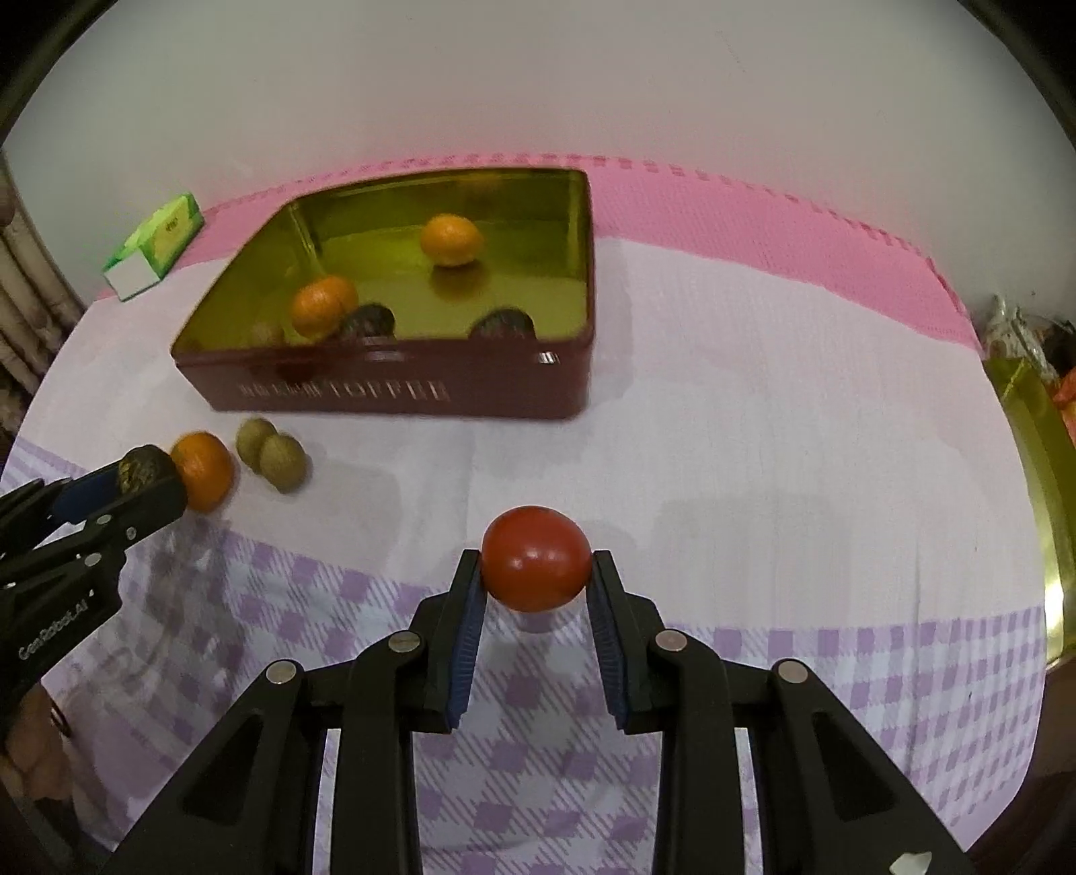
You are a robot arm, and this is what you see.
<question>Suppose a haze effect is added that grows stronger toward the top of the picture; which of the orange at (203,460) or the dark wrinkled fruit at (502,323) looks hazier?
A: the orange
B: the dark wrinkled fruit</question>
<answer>B</answer>
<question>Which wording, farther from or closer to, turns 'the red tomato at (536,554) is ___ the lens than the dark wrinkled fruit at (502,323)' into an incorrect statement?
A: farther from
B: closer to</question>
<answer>A</answer>
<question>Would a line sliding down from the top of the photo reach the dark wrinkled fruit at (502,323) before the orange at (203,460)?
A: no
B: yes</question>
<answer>B</answer>
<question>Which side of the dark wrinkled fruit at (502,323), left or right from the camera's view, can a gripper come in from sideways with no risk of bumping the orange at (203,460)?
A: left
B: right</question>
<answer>B</answer>
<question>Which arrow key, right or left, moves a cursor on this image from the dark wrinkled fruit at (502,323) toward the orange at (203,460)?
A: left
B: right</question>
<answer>A</answer>
